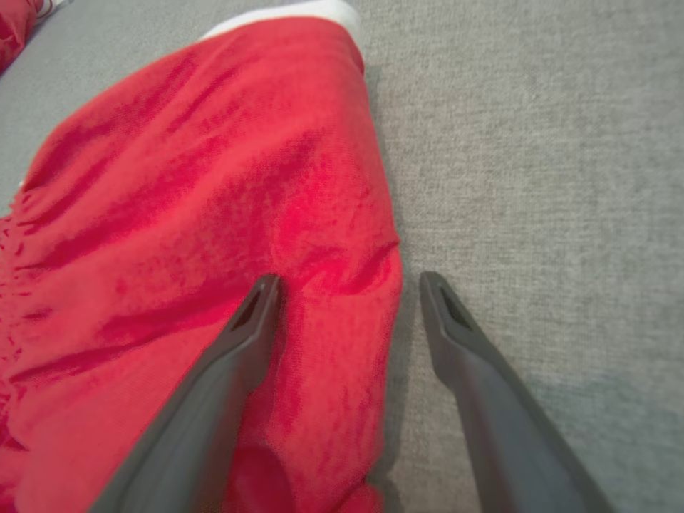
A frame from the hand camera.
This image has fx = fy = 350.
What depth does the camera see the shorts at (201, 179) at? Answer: 0.096 meters.
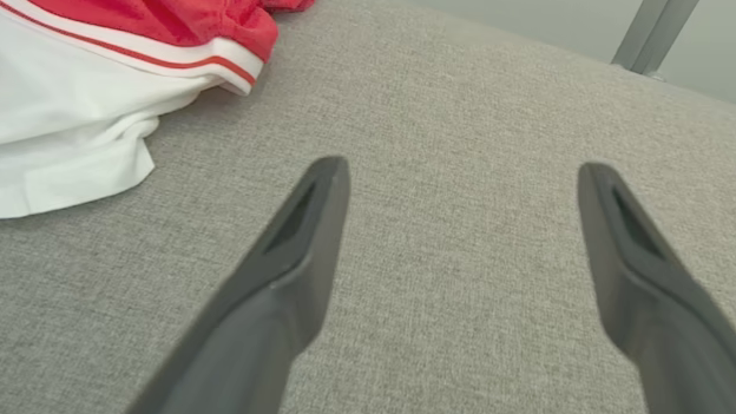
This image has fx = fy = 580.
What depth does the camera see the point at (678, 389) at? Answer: 0.064 meters.
